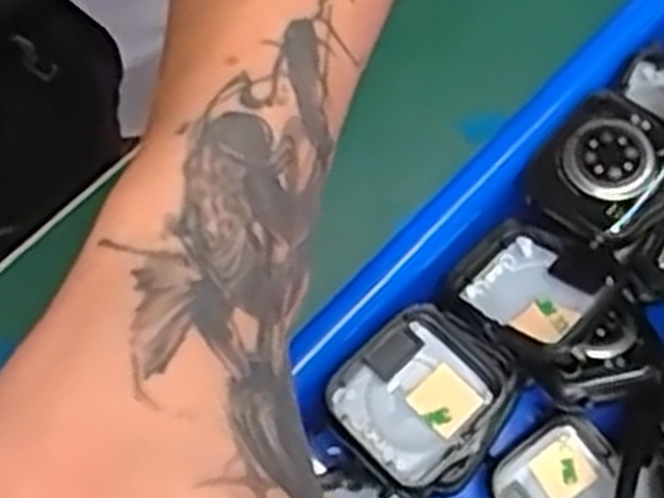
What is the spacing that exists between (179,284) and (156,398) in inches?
0.96

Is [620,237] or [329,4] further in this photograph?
[620,237]

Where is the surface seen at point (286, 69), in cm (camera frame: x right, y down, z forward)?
(-1.0, -4.1, 22.7)

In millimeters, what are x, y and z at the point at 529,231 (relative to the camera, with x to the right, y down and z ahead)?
(57, -5, 293)

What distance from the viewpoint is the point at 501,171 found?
289 mm

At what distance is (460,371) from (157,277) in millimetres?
113

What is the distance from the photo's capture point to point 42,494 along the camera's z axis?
0.553ft

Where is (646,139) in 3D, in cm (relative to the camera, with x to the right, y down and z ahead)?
(8.9, -3.1, 28.3)

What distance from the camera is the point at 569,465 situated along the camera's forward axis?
28.9cm

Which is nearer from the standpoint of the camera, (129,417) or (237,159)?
(129,417)

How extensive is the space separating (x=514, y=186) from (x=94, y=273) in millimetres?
136

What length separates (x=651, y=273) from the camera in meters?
0.271

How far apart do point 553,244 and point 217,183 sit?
121 millimetres

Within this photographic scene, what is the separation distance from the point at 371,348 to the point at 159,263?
9.6cm

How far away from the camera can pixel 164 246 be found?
0.642 ft

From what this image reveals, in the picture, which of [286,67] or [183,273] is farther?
[286,67]

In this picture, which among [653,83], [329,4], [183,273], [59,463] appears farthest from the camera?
[653,83]

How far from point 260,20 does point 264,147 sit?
0.116ft

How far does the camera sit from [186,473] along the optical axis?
0.550 ft

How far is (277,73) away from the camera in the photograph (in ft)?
0.741

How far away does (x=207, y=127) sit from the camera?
0.691 ft

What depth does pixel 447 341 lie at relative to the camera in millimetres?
276

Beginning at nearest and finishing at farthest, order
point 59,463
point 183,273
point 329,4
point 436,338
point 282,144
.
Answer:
point 59,463 → point 183,273 → point 282,144 → point 329,4 → point 436,338
